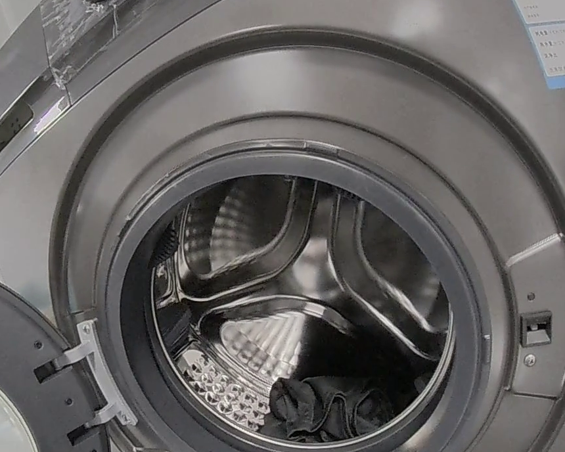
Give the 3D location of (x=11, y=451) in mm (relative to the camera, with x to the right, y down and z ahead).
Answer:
(-239, 199, 195)

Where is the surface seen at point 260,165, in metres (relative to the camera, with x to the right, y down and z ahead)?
(-0.013, -0.040, 0.233)

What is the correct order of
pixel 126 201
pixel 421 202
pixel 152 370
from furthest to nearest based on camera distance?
pixel 152 370
pixel 126 201
pixel 421 202

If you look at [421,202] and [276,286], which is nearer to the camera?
[421,202]

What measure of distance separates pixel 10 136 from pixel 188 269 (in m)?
0.390

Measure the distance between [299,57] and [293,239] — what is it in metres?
0.330

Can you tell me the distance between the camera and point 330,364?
1.781 ft

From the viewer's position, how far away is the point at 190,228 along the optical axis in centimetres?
59.1

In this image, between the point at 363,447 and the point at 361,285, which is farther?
the point at 361,285

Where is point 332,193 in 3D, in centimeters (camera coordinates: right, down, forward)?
(7.1, -4.6, 51.4)

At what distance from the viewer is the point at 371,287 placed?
1.692ft

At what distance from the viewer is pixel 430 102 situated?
212 mm

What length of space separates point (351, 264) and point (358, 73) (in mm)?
334

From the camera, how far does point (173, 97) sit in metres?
0.246

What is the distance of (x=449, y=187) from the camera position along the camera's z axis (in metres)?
0.218

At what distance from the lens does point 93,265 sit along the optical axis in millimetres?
287

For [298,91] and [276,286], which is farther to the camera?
[276,286]

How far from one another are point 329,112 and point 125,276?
205mm

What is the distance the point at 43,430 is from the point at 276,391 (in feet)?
1.050

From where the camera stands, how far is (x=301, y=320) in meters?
0.550

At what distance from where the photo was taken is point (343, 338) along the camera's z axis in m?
0.535

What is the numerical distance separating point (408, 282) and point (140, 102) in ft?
1.407

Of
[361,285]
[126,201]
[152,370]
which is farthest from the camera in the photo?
[361,285]
